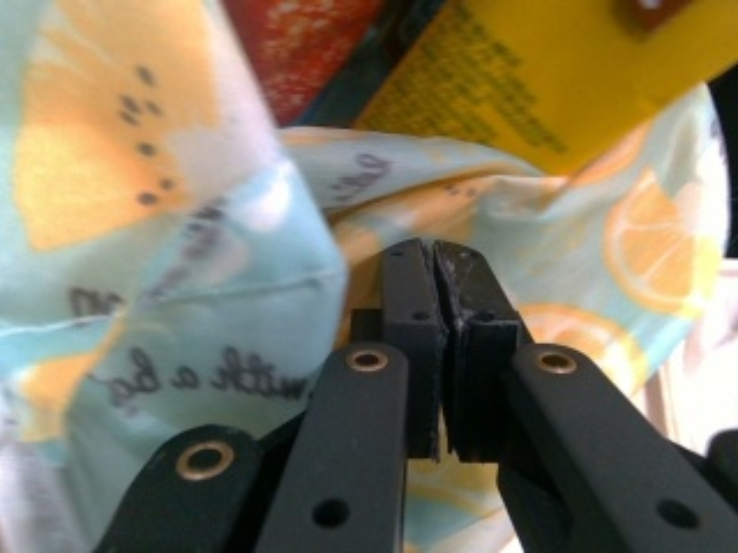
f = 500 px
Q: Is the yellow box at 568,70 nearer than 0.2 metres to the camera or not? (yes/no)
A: Yes
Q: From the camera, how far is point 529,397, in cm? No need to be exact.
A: Maybe 6 centimetres.
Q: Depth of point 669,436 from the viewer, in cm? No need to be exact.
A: The camera is 19 centimetres from point 669,436.
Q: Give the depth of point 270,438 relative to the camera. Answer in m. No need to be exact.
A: It's about 0.06 metres away.
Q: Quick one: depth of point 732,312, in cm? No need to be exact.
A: Looks like 24 centimetres.
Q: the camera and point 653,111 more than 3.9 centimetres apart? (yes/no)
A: Yes
